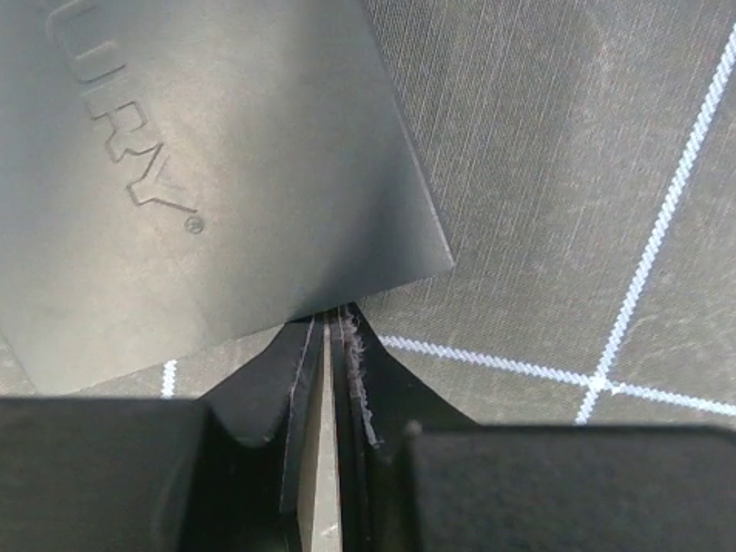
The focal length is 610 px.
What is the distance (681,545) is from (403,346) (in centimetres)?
12.3

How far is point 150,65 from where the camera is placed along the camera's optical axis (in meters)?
0.112

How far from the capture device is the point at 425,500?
3.7 cm

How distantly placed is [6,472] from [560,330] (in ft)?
0.449

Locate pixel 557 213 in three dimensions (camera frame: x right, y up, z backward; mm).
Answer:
(43, 14, -139)

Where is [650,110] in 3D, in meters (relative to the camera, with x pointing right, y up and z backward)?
(0.060, 0.035, -0.130)

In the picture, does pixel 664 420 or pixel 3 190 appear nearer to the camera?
pixel 3 190

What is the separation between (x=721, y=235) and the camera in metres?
0.140

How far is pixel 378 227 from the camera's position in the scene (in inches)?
5.02

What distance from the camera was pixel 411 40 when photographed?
0.411 ft

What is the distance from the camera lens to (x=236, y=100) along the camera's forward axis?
0.115m

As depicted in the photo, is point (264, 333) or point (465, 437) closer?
point (465, 437)

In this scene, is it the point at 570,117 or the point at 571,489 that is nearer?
the point at 571,489

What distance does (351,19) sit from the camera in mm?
111

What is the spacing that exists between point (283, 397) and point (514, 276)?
0.077 meters

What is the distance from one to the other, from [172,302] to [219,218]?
2.2 centimetres

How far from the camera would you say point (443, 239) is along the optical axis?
0.429 ft

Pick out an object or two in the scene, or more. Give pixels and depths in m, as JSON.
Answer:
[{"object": "switch", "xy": [133, 108], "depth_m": 0.115}]
